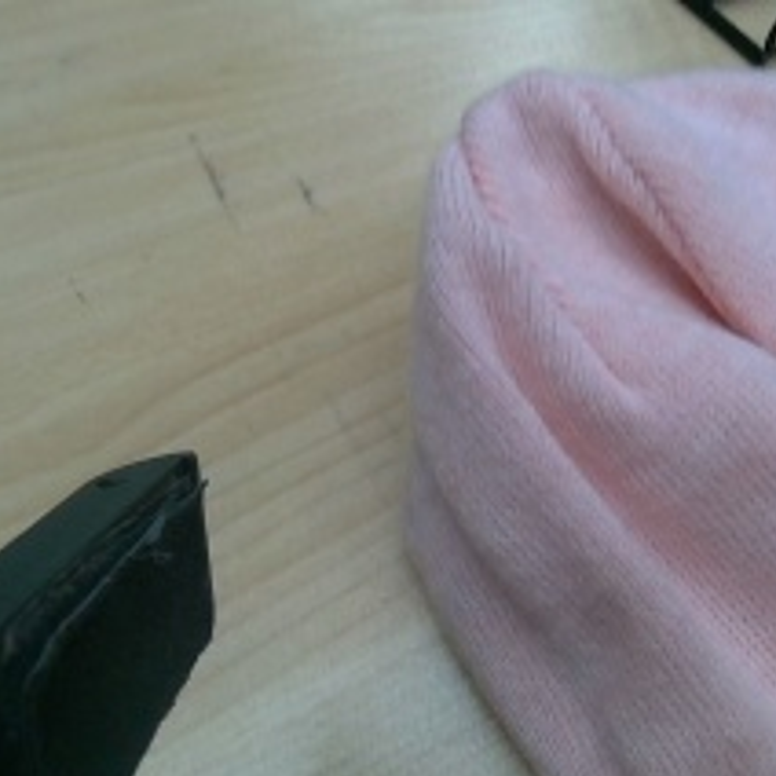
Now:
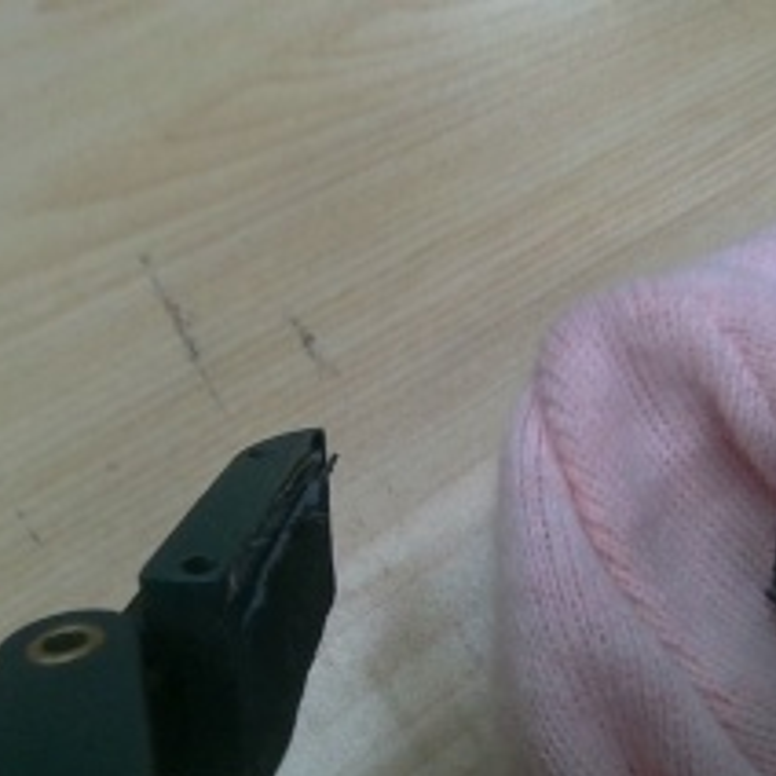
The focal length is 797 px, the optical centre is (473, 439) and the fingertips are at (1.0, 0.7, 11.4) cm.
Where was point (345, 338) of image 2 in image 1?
[336, 194]
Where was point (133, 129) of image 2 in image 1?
[197, 63]
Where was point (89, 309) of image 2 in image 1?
[146, 164]
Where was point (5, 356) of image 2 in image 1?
[77, 187]
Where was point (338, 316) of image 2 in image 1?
[332, 181]
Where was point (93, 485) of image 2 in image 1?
[130, 267]
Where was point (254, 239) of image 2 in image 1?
[277, 132]
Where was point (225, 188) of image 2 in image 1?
[260, 101]
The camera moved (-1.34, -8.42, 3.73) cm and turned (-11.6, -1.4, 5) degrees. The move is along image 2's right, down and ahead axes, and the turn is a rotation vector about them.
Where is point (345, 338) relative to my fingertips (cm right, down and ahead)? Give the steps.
In image 1: (336, 194)
Lens distortion: small
Corrected for the turn = (336, 194) rotated by (11.6, 1.4, -5) degrees = (315, 18)
Shift in y = 18 - 338 = -320 px
Pixels from centre = 18 - 439 = -421 px
Depth = (focal length * move down - pixels from centre * move ahead) / shift = (797 * (-8.42) - (-421) * 3.73) / (-320) = (-6710.74 - (-1570.33)) / (-320) = -5140.41 / (-320) = 16.1 cm
Right of the camera = (x - centre x) * depth / focal length = (345 - 473) * 16.1 / 797 = -2.6 cm
Down from the camera = (y - centre y) * depth / focal length = (338 - 439) * 16.1 / 797 = -2.0 cm
From the fingertips = (right, down, depth) - fingertips = (-2.6, -2.0, 16.1) - (1.0, 0.7, 11.4) = (-3.6, -2.7, 4.7) cm
Between the fingers? no
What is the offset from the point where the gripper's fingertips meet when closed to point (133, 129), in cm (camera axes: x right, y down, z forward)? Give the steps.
In image 1: (197, 63)
Lens distortion: small
Corrected for the turn = (197, 63) rotated by (11.6, 1.4, -5) degrees = (143, -124)
Shift in y = -124 - 129 = -253 px
Pixels from centre = -124 - 439 = -563 px
Depth = (focal length * move down - pixels from centre * move ahead) / shift = (797 * (-8.42) - (-563) * 3.73) / (-253) = (-6710.74 - (-2099.99)) / (-253) = -4610.75 / (-253) = 18.2 cm
Right of the camera = (x - centre x) * depth / focal length = (133 - 473) * 18.2 / 797 = -7.8 cm
Down from the camera = (y - centre y) * depth / focal length = (129 - 439) * 18.2 / 797 = -7.1 cm
From the fingertips = (right, down, depth) - fingertips = (-7.8, -7.1, 18.2) - (1.0, 0.7, 11.4) = (-8.8, -7.8, 6.8) cm
Between the fingers? no
